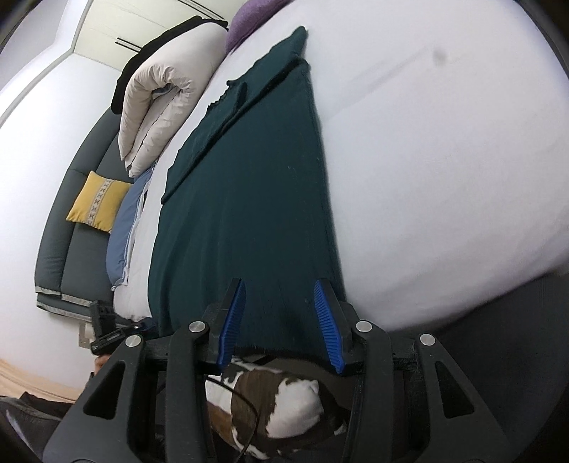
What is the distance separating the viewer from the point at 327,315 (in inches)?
3.63

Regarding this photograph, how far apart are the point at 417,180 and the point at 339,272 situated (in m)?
0.08

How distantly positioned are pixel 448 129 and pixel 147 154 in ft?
4.51

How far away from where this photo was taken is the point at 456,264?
0.284ft

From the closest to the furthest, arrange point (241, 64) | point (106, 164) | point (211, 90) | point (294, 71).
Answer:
point (294, 71), point (241, 64), point (211, 90), point (106, 164)

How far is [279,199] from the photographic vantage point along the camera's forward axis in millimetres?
199

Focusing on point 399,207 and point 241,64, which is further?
point 241,64

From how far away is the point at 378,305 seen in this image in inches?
4.59

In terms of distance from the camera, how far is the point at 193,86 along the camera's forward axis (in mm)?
751

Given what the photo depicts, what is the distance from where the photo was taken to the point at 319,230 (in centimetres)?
16.0

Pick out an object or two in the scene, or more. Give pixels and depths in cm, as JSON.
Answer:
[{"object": "rolled pale duvet", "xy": [160, 89], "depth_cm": 80.3}, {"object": "blue pillow", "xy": [124, 232], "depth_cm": 99.9}, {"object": "yellow cushion", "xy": [95, 203], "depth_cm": 111.0}]

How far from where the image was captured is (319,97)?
0.685 ft

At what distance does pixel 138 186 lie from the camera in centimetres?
111.5

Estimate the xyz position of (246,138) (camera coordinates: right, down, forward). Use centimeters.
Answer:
(-4.5, -13.1, 29.4)

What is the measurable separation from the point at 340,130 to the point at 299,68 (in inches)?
6.49

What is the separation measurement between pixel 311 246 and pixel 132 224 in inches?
45.31

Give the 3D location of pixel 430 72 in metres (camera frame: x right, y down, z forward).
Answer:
(0.131, -0.134, 0.117)

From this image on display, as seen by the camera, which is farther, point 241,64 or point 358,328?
point 241,64
